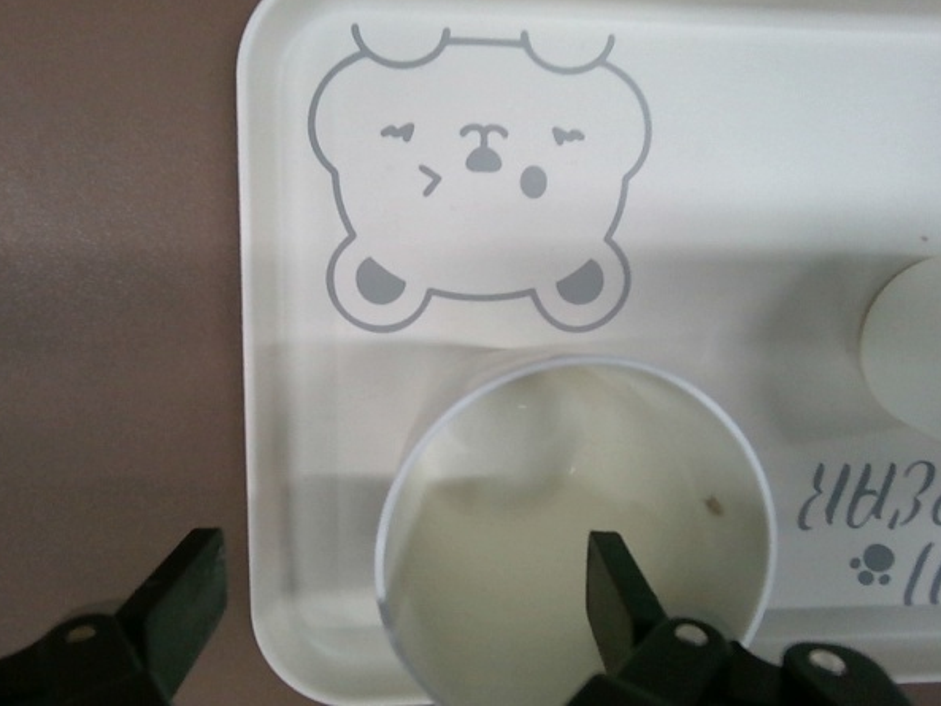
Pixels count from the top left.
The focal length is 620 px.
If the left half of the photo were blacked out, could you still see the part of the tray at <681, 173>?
yes
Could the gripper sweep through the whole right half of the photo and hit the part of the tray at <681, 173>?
yes
